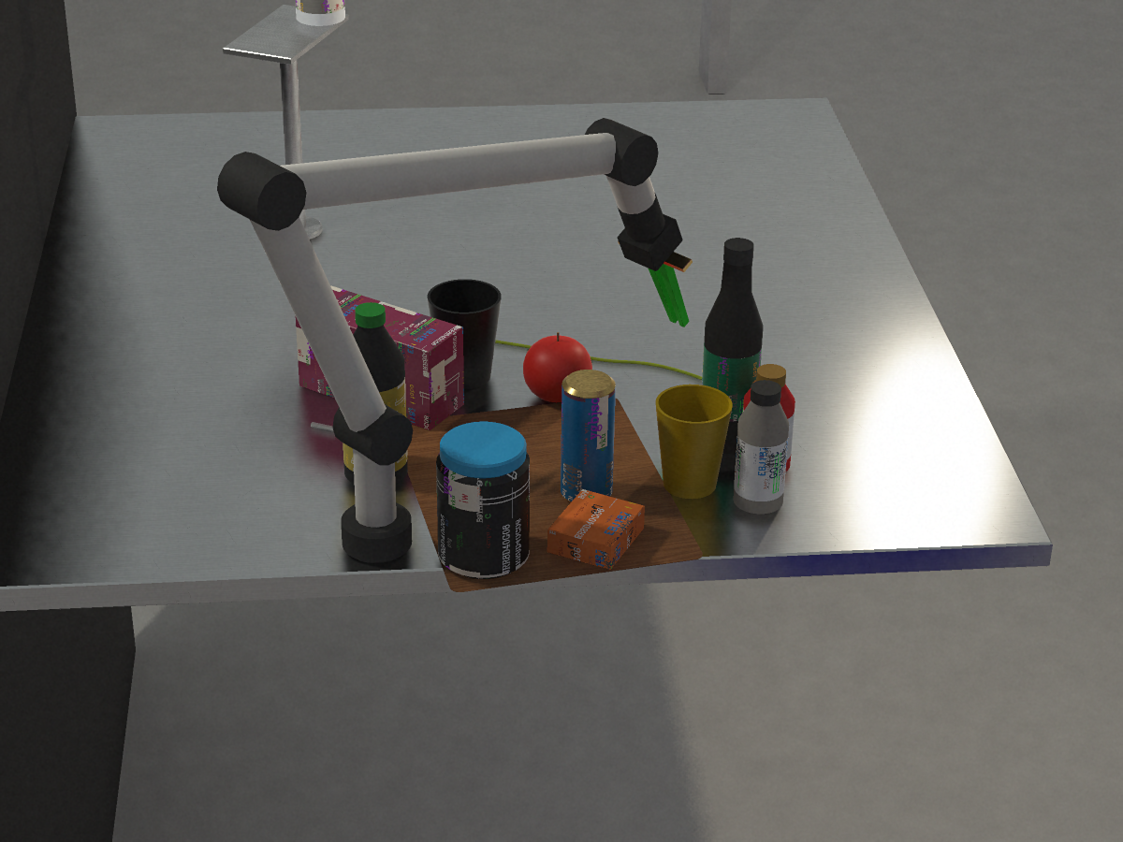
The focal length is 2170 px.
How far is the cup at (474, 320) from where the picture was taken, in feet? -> 7.7 feet.
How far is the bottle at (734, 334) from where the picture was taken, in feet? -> 7.3 feet.
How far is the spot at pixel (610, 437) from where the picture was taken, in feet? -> 7.1 feet.
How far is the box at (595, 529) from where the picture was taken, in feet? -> 6.9 feet.
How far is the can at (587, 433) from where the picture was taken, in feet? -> 7.1 feet.
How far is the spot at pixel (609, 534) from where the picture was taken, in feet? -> 6.9 feet.
